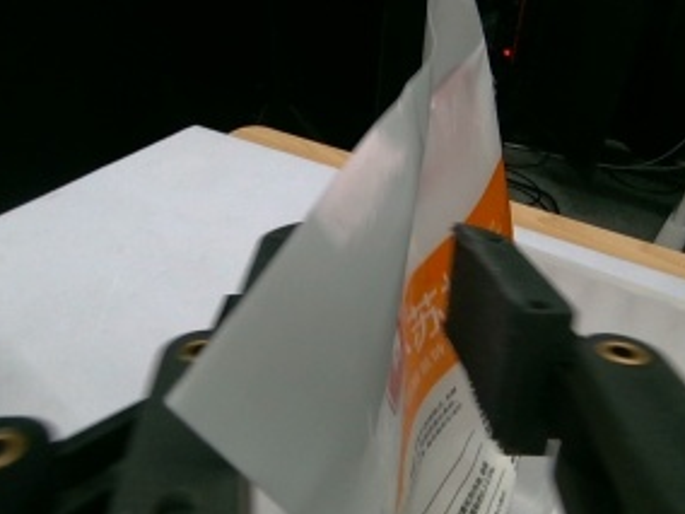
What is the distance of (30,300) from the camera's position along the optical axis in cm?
32.5

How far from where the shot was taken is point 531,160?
6.069 ft

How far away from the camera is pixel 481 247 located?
0.091m

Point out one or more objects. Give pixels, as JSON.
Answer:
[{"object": "silver-and-orange foil packet", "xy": [404, 322]}]

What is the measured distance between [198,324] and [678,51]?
1.791m

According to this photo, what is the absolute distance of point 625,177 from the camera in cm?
174.6

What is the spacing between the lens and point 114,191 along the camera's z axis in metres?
0.428

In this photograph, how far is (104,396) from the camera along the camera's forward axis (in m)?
0.266

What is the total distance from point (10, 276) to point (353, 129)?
50.74 inches

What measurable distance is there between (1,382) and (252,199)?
0.209 meters

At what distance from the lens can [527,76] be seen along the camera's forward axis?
1794 millimetres

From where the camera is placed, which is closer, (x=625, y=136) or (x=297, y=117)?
(x=297, y=117)

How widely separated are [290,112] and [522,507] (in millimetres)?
1372

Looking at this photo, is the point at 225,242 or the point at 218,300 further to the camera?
the point at 225,242

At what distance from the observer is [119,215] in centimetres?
40.0

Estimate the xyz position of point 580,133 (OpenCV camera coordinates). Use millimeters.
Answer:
(684, -355, 1512)

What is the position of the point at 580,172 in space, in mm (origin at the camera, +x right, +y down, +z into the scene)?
(689, -245, 1524)

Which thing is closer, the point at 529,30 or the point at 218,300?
the point at 218,300
